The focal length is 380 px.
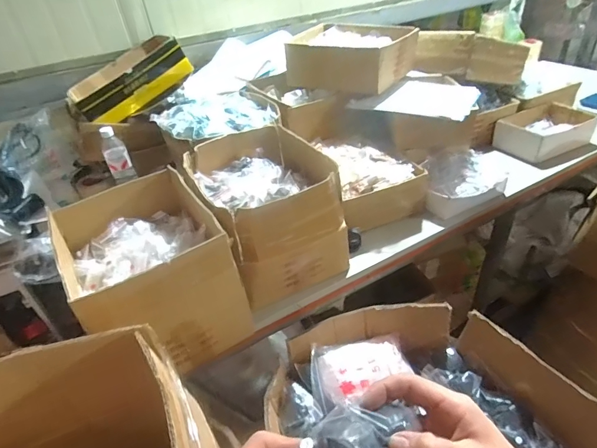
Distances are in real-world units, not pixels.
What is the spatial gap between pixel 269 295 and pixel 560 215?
134.7 centimetres

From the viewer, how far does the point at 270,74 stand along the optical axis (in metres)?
1.331

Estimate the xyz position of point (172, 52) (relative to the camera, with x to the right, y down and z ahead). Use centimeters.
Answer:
(-37.5, -51.3, 113.3)

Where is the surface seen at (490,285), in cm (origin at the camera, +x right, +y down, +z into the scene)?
(74.7, 23.8, 147.4)

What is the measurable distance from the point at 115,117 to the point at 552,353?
1585 millimetres

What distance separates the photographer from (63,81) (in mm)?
1227

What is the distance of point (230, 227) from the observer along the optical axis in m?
0.666

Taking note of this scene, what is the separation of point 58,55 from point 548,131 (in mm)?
1556

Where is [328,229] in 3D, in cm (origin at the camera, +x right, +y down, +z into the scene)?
(5.9, 1.0, 74.8)

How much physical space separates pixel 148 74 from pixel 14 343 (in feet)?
2.949

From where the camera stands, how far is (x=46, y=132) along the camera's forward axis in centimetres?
121.3

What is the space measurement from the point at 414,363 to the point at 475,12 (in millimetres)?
2120

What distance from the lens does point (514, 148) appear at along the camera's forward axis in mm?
1173

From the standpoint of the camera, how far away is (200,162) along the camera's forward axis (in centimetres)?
89.0

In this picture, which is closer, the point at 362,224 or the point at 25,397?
the point at 25,397

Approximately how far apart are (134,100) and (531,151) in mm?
1179

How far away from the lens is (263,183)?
834 mm

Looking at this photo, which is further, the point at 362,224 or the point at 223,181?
the point at 362,224

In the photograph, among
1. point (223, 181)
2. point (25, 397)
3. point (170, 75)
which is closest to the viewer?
point (25, 397)

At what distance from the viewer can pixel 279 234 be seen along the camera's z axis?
0.694 m

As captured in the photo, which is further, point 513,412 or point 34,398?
point 513,412

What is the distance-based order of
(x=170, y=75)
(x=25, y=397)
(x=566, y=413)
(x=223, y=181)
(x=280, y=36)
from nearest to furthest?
(x=25, y=397) → (x=566, y=413) → (x=223, y=181) → (x=170, y=75) → (x=280, y=36)

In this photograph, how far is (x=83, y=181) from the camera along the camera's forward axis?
1.212m
